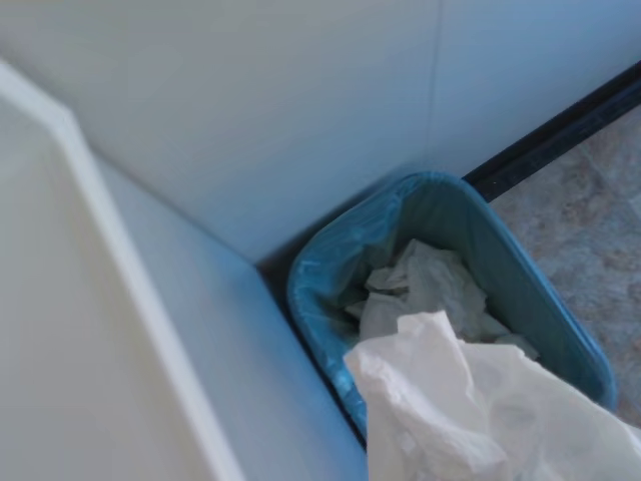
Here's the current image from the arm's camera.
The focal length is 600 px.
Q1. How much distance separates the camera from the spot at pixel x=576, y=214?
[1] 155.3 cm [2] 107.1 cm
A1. 2

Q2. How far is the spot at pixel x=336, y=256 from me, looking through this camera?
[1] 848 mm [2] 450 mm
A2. 1

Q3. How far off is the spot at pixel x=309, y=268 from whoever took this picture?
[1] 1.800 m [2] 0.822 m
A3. 2

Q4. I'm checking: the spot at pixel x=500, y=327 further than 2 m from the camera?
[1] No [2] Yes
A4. 1

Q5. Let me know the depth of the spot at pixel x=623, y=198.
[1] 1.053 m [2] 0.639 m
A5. 1

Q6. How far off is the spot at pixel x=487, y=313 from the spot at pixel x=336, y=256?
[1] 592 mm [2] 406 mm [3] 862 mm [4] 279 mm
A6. 4

